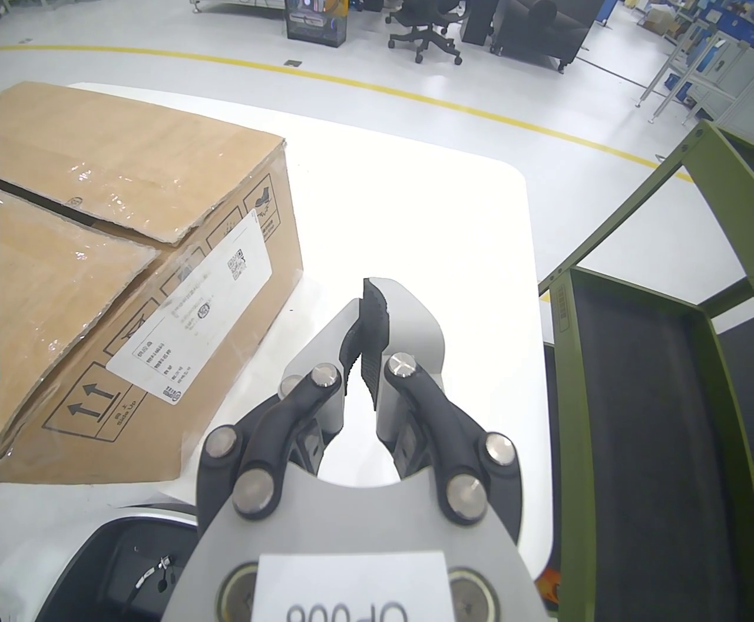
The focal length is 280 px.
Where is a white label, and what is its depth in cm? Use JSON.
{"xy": [163, 357], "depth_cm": 16.8}
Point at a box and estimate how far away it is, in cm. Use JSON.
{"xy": [150, 264], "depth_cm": 14.2}
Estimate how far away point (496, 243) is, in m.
0.391
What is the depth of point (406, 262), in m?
0.363
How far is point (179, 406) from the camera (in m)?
0.200
